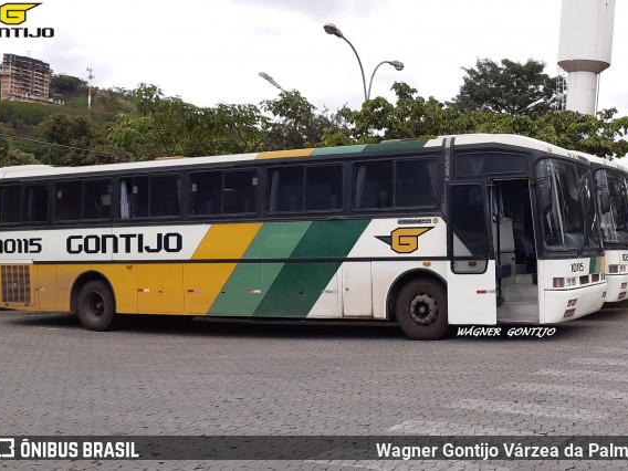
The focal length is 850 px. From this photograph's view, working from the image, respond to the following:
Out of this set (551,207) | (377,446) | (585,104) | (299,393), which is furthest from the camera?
(585,104)

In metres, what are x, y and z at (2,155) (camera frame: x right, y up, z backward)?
(-20.86, 5.37, -56.93)

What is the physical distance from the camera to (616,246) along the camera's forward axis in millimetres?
16066

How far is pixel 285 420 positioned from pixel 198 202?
8.71 meters

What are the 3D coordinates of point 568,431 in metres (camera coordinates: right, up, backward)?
(2.17, -1.67, -7.16)

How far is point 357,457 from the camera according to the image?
6500 mm

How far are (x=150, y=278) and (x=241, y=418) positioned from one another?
9003mm

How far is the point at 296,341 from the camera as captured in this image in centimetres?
1496

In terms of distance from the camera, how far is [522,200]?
44.7 ft

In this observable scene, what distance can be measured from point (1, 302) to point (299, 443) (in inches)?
532

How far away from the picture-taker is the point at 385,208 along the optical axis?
14150 mm

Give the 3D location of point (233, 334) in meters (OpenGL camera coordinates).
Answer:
(-1.59, -1.96, -16.76)

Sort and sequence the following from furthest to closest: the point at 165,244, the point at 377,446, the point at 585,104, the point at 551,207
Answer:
the point at 585,104, the point at 165,244, the point at 551,207, the point at 377,446

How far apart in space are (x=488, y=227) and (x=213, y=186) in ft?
17.5

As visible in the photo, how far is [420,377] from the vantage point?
10.1 metres

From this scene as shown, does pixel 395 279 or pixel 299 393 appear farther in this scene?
pixel 395 279

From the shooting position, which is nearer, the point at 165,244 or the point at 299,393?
the point at 299,393

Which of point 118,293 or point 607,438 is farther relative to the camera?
point 118,293

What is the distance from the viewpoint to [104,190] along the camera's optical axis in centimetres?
1729

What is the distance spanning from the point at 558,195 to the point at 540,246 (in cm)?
102

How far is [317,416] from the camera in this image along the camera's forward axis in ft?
26.2

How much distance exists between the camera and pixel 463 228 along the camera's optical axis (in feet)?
44.2

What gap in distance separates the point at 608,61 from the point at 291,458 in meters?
35.8
